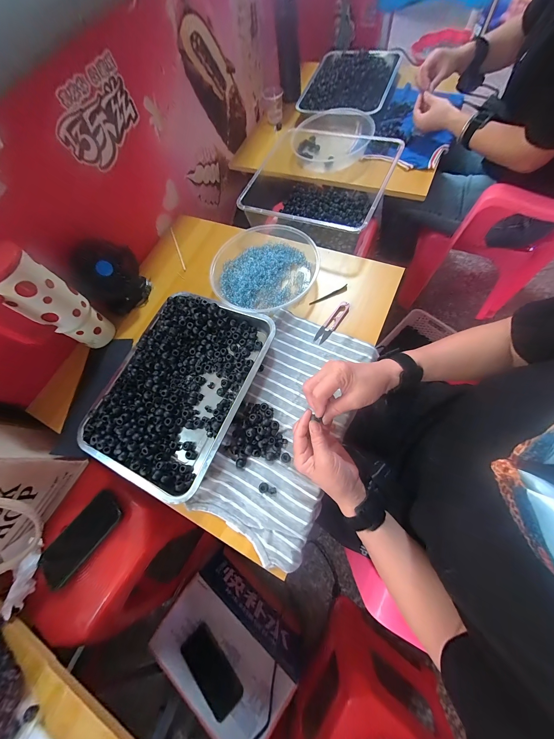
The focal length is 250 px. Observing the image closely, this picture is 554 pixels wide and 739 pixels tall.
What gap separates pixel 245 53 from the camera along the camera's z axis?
692 millimetres

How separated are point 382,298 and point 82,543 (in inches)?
33.91

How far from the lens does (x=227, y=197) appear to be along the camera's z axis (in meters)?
0.81

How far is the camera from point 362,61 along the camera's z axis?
739 millimetres

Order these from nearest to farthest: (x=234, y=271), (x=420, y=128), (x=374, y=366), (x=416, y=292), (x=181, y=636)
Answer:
(x=374, y=366) < (x=234, y=271) < (x=181, y=636) < (x=420, y=128) < (x=416, y=292)

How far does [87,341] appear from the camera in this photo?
51.3 centimetres

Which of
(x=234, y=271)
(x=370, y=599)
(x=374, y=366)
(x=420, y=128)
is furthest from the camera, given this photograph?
(x=420, y=128)

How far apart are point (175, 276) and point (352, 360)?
45.3cm

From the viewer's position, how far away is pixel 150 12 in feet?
1.48

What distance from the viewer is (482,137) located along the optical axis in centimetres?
57.0

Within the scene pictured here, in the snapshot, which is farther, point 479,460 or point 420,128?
point 420,128

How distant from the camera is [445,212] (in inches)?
28.26

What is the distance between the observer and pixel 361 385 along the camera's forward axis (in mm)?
324

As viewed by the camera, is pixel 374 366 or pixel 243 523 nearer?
pixel 374 366

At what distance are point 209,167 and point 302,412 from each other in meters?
0.76

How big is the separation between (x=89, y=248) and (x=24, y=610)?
26.21 inches

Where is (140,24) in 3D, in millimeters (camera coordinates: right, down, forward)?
(-244, -618, 442)

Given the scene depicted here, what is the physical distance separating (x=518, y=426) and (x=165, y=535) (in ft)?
2.22

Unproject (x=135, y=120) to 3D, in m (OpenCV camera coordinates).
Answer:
(-0.289, -0.508, 0.502)

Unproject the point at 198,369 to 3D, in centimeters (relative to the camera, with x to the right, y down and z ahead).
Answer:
(-15.2, 0.1, 47.8)

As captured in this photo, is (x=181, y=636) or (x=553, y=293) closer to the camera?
(x=181, y=636)

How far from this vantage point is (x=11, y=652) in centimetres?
39.1

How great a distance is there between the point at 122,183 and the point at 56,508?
2.301ft
